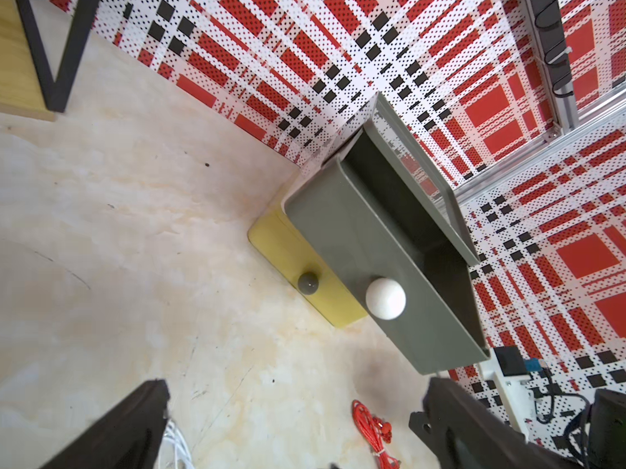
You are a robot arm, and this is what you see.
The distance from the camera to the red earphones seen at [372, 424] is 38.2 cm.
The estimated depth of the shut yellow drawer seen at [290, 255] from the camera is 38.1 cm.
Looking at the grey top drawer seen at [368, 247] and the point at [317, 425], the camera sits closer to the grey top drawer seen at [368, 247].
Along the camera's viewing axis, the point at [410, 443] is 43.6 cm out.
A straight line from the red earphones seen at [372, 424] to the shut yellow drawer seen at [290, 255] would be 23.8 cm long.
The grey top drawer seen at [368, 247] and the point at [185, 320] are 19.0 cm apart.
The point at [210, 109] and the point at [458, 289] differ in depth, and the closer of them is the point at [458, 289].
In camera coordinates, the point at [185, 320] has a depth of 27.0 cm.
